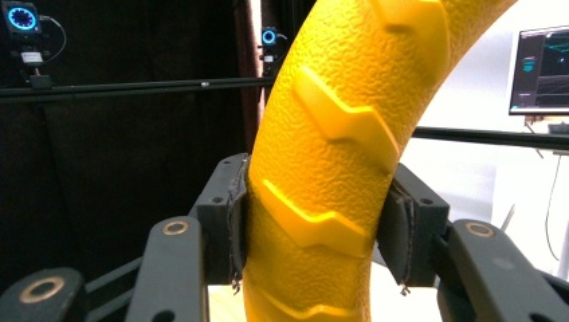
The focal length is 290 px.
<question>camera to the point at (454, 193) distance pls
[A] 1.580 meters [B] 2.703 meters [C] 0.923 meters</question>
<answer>[A]</answer>
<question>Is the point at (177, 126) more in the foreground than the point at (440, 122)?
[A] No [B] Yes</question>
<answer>[B]</answer>
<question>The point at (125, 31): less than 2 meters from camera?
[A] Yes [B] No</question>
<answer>[A]</answer>
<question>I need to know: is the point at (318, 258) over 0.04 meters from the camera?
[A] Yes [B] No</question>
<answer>[A]</answer>
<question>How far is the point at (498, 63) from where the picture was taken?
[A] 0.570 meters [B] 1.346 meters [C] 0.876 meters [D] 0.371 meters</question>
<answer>[B]</answer>
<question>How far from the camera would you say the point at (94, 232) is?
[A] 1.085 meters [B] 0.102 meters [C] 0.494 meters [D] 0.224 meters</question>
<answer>[A]</answer>
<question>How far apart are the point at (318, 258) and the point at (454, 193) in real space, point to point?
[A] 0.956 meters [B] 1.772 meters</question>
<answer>[B]</answer>
